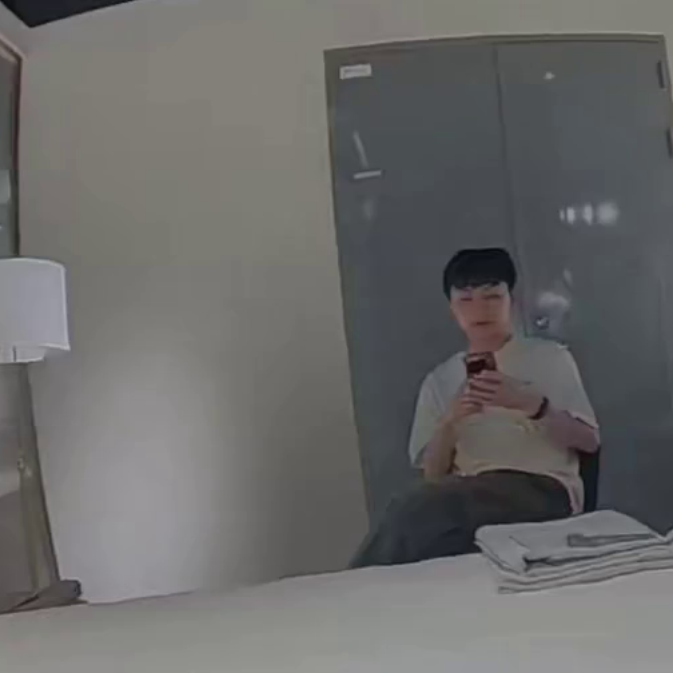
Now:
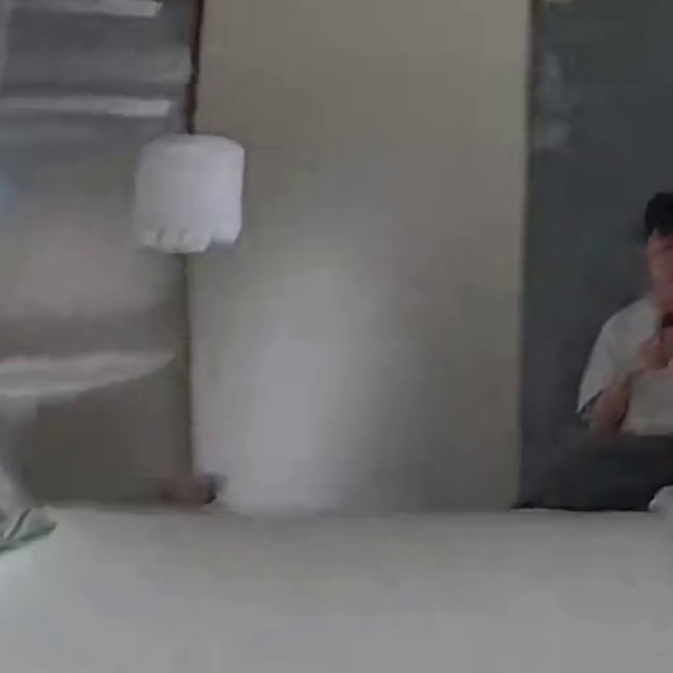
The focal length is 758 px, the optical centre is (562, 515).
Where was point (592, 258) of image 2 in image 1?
[404, 320]
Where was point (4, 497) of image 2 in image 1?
out of view
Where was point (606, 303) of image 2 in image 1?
[425, 360]
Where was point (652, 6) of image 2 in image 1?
[442, 73]
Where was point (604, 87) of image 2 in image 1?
[404, 158]
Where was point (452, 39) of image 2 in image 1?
[255, 131]
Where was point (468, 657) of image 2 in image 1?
out of view
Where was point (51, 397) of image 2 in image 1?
out of view
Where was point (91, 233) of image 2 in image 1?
out of view
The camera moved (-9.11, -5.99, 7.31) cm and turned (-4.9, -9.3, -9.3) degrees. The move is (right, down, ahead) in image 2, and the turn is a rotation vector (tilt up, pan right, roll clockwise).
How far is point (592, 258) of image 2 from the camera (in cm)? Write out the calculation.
Match in image 1: (404, 320)
Lens distortion: too large to triangulate
Depth by eye ~ 278.4 cm
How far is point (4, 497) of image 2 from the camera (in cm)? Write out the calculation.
Match in image 1: out of view, so can't triangulate
Depth by eye ~ 109.7 cm
